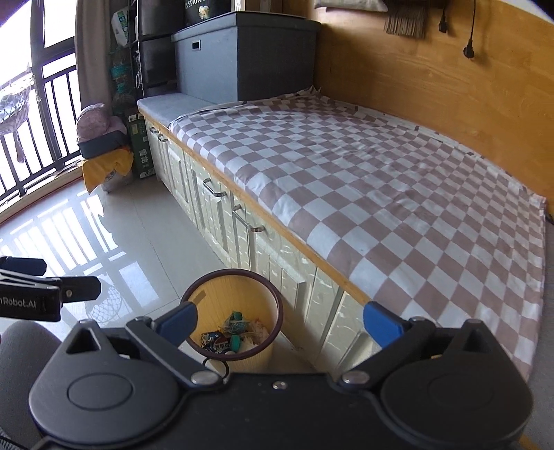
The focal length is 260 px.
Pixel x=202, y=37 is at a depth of 0.764 m.
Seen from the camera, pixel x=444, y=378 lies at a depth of 0.049 m.
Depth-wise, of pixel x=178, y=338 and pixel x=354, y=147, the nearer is pixel x=178, y=338.
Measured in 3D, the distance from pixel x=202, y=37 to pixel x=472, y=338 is 1.167 m.
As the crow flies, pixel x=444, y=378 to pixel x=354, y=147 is 0.592 m.
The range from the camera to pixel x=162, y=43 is 0.986 m.
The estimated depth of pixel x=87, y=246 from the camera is 1.047 m.
